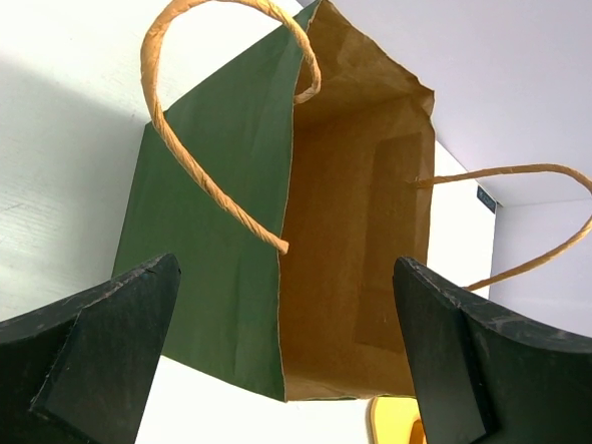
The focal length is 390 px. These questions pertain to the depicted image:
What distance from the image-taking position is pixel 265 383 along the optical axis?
18.0 cm

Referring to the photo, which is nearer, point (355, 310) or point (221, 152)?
point (221, 152)

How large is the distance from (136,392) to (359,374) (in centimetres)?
17.5

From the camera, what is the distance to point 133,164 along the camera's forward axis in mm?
403

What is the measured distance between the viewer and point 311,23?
21.3 cm

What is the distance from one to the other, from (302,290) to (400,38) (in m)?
0.469

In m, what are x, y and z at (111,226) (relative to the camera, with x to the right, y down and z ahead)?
(-0.181, 0.004, 0.385)

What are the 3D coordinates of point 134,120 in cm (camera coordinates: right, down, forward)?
(-16.7, -10.5, 40.7)

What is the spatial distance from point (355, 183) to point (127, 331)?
23.2 cm

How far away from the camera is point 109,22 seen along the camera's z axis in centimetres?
39.7

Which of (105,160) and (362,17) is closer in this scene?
(105,160)

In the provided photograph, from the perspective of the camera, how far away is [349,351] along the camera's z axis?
271 millimetres

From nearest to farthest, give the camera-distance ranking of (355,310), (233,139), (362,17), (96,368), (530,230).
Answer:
(96,368) → (233,139) → (355,310) → (362,17) → (530,230)

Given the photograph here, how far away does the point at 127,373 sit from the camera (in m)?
0.108

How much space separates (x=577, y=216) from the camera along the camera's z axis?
35.51 inches

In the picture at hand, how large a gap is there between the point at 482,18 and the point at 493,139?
30.3 cm

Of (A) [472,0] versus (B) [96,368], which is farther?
(A) [472,0]

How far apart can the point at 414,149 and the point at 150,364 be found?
0.728ft

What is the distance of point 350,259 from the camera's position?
30.4 centimetres

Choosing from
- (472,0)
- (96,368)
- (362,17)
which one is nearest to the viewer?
(96,368)

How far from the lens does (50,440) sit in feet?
0.257

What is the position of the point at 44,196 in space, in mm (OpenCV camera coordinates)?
(-224, -22, 349)

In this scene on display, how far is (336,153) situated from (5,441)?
291 mm
